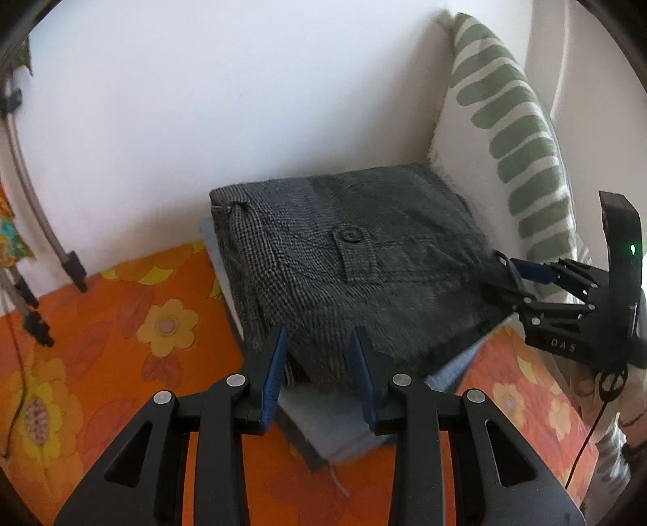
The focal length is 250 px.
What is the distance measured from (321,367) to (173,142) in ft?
0.819

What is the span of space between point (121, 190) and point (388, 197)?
28.2cm

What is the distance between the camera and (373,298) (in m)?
0.163

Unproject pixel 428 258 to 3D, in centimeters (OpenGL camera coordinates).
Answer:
(9.0, 0.8, -19.2)

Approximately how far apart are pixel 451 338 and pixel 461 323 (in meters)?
0.016

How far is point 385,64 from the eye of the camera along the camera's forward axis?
0.822 feet

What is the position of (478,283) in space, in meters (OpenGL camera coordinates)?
(0.134, -0.012, -0.177)

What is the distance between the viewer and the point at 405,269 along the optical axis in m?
0.187

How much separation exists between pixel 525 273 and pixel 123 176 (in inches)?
16.72

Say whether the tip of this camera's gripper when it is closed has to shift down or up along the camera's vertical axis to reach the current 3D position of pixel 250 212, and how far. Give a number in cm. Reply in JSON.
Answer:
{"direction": "up", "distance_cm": 7.6}

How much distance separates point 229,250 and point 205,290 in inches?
3.61

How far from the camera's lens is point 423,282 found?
18.2 cm

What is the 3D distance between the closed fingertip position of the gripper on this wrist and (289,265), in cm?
4.9

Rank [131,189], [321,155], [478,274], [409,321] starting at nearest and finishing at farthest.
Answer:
[409,321]
[478,274]
[131,189]
[321,155]

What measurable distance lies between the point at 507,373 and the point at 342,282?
24.2cm

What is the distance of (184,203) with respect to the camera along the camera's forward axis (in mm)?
255

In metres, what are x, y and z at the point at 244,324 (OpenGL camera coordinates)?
(-0.051, -0.038, -0.162)

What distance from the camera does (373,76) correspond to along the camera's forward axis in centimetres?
25.8

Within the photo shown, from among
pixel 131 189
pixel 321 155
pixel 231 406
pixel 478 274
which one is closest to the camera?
pixel 231 406

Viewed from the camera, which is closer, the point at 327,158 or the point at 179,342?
the point at 179,342

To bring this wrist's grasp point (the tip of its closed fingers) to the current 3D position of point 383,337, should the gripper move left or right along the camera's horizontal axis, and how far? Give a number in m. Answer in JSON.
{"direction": "right", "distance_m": 0.039}

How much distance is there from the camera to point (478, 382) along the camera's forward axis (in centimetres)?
20.5

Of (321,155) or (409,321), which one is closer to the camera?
(409,321)

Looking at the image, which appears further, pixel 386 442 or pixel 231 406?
pixel 386 442

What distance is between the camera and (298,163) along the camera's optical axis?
305 mm

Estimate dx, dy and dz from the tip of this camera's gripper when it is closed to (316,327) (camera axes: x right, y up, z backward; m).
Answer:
(-0.001, 0.002, -0.005)

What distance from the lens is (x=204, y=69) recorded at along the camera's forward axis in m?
0.165
